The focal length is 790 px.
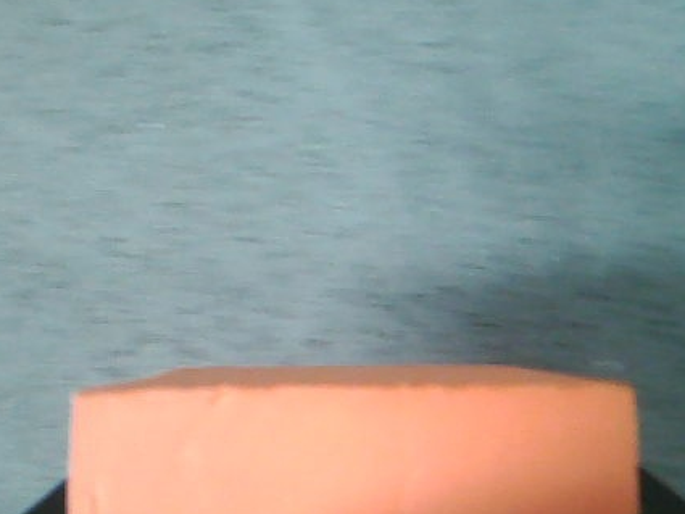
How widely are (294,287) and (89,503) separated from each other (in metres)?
0.15

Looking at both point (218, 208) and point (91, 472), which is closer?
point (91, 472)

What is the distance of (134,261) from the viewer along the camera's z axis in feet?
0.80

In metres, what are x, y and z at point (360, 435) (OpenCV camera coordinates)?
(0.002, 0.018, 0.081)

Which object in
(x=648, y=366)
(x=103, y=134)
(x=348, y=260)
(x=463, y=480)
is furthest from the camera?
(x=103, y=134)

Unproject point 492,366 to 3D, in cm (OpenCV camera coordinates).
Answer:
(4.1, 3.0, 21.7)

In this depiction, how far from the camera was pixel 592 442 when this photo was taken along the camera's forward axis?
8.1cm

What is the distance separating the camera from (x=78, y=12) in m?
0.27

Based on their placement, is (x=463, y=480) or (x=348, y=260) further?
(x=348, y=260)

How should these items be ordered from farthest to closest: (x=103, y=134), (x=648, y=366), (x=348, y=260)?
(x=103, y=134)
(x=348, y=260)
(x=648, y=366)

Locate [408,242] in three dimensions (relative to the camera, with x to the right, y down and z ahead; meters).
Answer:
(0.019, -0.004, 0.229)

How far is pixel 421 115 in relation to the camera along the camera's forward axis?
0.24 metres

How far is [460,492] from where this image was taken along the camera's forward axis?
8.0cm

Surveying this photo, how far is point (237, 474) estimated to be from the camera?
82mm

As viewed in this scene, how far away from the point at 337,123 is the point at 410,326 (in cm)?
6.6

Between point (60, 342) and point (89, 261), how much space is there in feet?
0.09

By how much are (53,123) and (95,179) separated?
25 mm

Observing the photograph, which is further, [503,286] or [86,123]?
[86,123]

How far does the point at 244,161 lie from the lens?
24.4 cm

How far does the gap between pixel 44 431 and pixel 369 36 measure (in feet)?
0.50

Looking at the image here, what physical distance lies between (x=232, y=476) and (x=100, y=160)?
191mm

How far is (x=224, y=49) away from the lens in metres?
0.25

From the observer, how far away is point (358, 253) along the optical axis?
0.757 ft
